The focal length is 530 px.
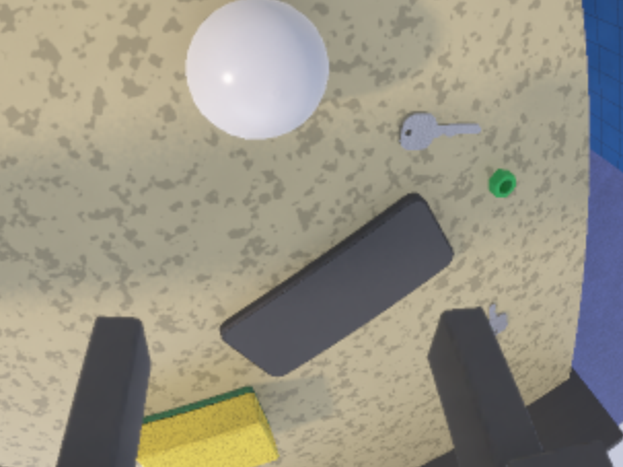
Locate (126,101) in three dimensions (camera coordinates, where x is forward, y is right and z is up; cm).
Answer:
(21.8, -8.2, 5.8)

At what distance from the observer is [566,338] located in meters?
0.496

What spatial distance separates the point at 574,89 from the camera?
11.91 inches

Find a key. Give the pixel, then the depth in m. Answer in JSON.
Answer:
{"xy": [428, 130], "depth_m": 0.277}

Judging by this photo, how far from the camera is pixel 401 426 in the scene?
478 millimetres

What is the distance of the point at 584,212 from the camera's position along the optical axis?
381 millimetres

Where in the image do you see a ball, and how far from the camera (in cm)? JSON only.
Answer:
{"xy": [258, 68], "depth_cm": 17.3}

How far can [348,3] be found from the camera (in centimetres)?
22.4

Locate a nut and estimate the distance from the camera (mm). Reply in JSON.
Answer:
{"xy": [502, 184], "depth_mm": 326}

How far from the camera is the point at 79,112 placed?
21.3 centimetres

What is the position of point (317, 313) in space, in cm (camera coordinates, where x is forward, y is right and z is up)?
(32.7, 0.4, -5.0)

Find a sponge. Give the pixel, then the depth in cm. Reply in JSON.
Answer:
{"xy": [206, 439], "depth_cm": 33.2}

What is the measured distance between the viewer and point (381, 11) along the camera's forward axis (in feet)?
0.759

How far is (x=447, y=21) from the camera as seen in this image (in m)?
0.246

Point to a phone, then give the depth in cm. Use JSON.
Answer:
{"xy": [342, 289], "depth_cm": 32.0}
